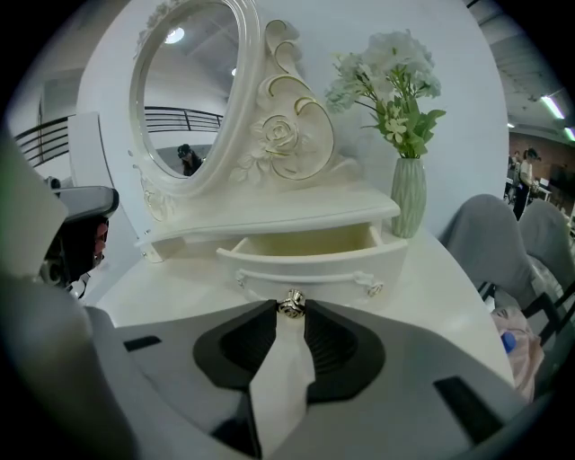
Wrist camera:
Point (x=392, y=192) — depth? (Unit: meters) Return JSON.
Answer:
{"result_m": 0.180}
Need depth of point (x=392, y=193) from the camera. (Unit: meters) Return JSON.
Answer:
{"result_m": 0.180}
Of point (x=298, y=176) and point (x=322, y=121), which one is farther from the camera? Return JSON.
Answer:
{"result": "point (x=298, y=176)"}
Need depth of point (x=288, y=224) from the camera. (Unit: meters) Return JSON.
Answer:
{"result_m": 0.130}
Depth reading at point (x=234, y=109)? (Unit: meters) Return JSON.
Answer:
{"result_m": 0.182}
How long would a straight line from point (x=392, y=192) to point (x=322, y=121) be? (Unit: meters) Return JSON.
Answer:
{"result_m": 0.155}
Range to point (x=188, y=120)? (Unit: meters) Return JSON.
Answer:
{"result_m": 0.223}
